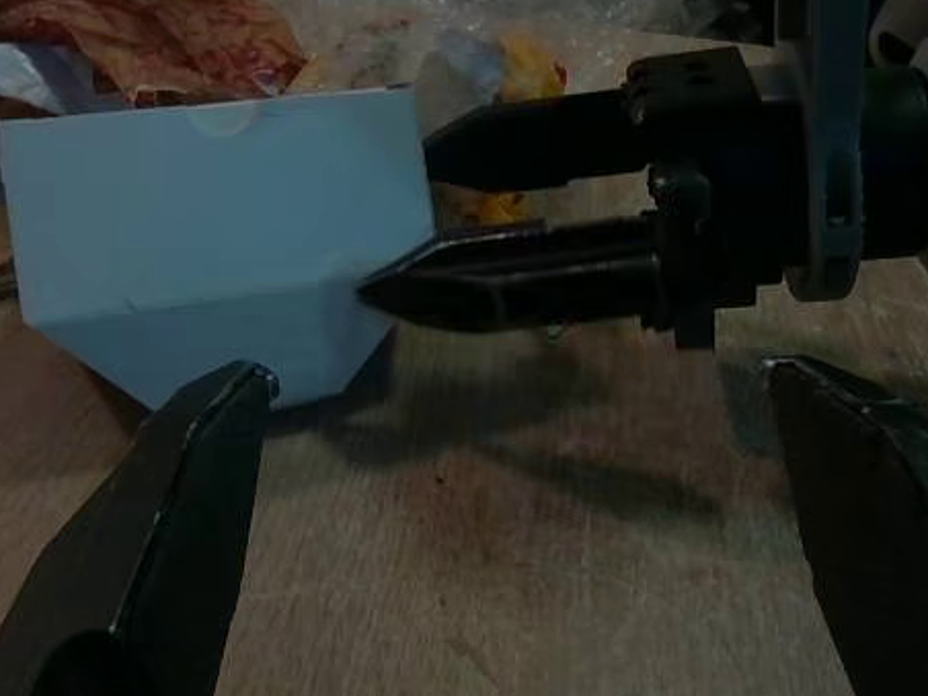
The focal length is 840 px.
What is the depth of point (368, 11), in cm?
27.5
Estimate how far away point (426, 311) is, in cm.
20.4
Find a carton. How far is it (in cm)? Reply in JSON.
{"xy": [206, 228], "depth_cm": 19.7}
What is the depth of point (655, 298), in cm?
19.9
